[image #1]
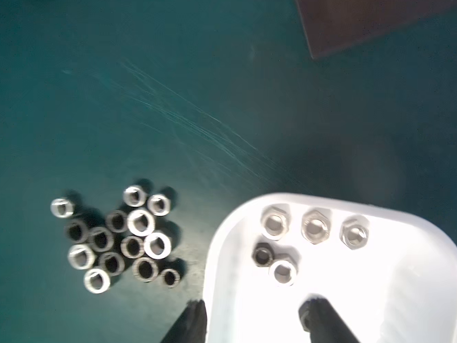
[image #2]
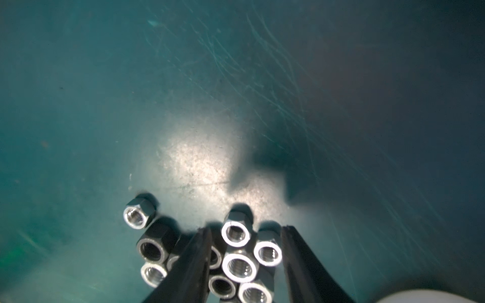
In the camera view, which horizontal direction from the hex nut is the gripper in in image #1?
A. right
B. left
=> B
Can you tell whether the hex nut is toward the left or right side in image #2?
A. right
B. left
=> B
